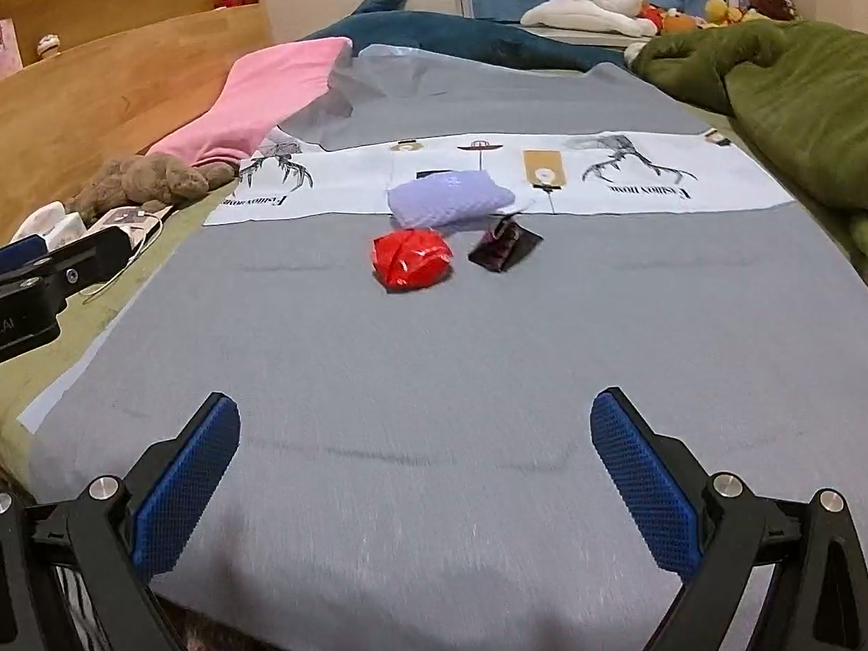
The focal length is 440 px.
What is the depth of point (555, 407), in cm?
28.9
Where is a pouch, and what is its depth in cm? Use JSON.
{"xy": [449, 198], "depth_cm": 48.0}
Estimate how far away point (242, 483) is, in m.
0.27
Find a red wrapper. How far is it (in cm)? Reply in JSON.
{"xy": [411, 256], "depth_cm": 42.8}
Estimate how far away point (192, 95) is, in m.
1.00
